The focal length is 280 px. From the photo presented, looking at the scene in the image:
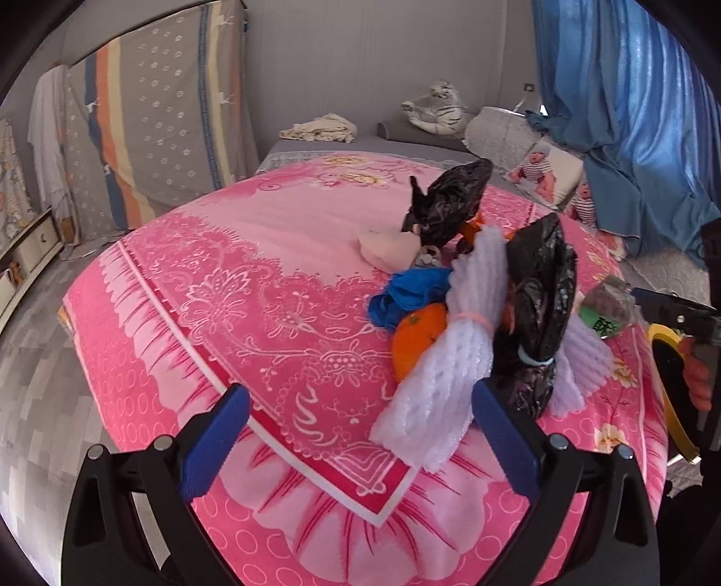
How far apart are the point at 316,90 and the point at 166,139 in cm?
118.8

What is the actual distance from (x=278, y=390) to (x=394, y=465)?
0.266 feet

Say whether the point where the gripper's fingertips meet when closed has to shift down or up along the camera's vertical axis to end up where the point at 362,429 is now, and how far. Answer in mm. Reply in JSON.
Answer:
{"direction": "down", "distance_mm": 33}

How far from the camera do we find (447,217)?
0.186 m

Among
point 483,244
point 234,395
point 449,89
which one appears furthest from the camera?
point 449,89

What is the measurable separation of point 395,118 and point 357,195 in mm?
2099

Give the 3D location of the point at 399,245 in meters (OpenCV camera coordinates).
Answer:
(0.035, -0.055, 0.246)

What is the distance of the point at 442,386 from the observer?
119 mm

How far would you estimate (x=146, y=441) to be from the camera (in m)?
0.130

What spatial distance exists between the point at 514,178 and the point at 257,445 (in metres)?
1.611

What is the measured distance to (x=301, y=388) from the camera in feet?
0.529

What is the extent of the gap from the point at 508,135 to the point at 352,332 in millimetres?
2068

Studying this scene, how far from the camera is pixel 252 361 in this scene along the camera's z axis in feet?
0.565

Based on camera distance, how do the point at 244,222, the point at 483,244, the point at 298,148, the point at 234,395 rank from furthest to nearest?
1. the point at 298,148
2. the point at 244,222
3. the point at 483,244
4. the point at 234,395

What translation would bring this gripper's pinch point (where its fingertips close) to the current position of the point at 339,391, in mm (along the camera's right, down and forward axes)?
(-12, 16, 32)

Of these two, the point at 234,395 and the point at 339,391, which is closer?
the point at 234,395

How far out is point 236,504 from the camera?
10.5cm

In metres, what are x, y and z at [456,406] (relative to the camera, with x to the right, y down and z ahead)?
(0.044, 0.046, 0.118)

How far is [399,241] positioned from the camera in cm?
24.8

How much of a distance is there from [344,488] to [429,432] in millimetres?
52

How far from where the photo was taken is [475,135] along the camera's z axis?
180.6 centimetres

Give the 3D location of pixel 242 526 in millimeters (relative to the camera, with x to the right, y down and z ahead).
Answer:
(-59, 110, 96)

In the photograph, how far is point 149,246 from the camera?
284 mm

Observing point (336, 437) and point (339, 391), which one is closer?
point (336, 437)

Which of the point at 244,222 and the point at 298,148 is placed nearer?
the point at 244,222

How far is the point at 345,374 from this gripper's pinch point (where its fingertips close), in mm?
44

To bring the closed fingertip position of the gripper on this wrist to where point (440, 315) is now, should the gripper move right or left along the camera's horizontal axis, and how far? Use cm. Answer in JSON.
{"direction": "right", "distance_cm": 5.1}
